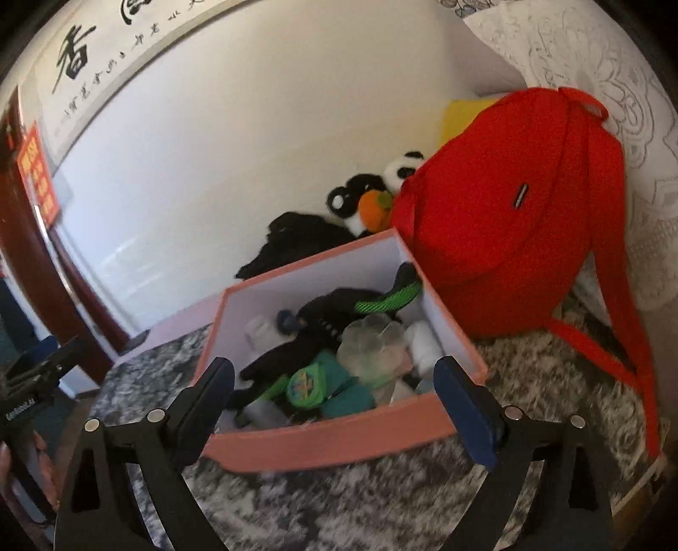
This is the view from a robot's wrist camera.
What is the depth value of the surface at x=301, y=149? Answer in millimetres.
663 mm
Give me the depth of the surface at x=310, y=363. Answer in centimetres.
37.2 cm
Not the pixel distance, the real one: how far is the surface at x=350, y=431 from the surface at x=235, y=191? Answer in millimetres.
723 mm
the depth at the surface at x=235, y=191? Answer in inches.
28.0 in
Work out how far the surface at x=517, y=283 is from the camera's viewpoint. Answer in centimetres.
30.6 cm
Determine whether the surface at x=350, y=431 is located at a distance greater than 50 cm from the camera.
No
